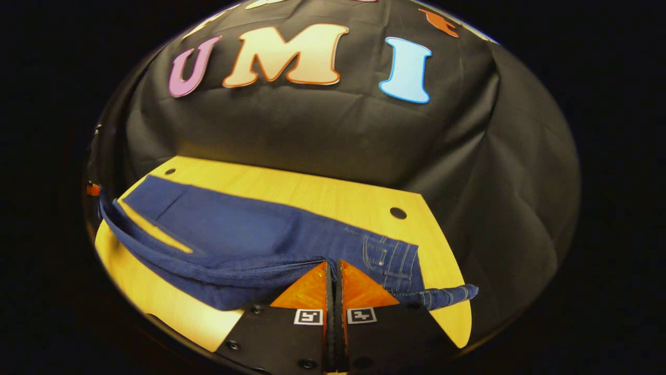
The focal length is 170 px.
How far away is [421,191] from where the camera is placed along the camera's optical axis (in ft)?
1.957

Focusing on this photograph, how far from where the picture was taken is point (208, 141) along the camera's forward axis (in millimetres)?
432

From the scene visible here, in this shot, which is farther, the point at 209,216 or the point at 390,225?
the point at 390,225

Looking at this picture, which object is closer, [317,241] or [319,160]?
[317,241]

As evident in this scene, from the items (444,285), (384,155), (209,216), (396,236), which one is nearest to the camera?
(444,285)

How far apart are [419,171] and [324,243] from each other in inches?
18.24

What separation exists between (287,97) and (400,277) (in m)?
0.554

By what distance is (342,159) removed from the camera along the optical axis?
51.2 centimetres

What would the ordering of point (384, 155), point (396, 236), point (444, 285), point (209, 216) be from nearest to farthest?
point (444, 285) → point (209, 216) → point (396, 236) → point (384, 155)

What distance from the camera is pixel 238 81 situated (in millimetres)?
323

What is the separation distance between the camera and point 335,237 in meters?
0.322

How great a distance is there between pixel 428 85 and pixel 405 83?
9.1 centimetres

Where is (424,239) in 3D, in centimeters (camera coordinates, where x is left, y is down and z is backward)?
(-23.3, 13.7, -36.2)

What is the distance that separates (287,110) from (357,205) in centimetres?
36.3

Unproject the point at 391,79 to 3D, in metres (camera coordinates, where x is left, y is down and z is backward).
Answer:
(-0.168, -0.371, -0.358)

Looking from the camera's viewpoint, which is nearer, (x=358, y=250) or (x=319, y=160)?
(x=358, y=250)

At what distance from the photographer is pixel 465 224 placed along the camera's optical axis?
0.507 meters

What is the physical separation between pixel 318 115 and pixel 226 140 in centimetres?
31.5

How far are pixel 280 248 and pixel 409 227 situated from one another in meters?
0.318

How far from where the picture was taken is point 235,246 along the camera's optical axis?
248 mm

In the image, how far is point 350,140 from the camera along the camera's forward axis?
0.475 m

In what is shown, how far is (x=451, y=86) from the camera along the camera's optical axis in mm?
344

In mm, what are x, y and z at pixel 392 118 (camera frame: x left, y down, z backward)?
(-177, -249, -435)
